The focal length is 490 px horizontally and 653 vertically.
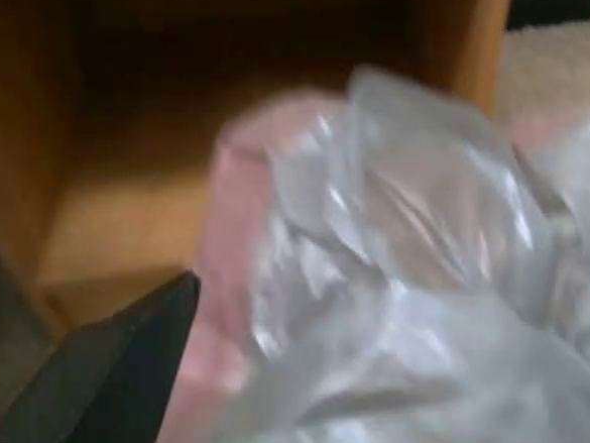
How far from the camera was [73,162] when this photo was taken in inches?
20.56

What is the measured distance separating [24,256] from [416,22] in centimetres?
40.0

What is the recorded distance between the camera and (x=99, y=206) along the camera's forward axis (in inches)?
19.26

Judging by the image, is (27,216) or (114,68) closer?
(27,216)

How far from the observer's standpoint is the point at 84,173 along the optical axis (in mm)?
514

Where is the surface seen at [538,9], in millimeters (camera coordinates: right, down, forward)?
(342, -224, 675)

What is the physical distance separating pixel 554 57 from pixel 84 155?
59.5cm

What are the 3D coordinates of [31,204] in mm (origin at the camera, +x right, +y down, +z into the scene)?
(-225, -10, 457)

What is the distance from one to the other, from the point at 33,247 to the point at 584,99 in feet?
2.097

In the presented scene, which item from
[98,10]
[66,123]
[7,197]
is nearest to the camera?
[7,197]

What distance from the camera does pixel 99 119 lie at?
0.555 meters

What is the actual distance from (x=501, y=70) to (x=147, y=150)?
1.508 feet

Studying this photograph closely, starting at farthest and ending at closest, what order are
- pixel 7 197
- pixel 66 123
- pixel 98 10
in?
pixel 98 10 → pixel 66 123 → pixel 7 197

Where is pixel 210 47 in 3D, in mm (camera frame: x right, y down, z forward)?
(-96, -151, 610)

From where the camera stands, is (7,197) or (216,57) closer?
(7,197)

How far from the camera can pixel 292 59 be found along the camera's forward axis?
0.581 m

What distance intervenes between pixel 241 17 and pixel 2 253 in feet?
1.107

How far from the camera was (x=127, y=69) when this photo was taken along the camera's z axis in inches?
23.49

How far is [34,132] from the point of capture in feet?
1.553

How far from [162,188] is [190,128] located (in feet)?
0.217

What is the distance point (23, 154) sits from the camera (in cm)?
45.4

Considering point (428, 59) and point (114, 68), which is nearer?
point (428, 59)

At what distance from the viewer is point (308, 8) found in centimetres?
62.3
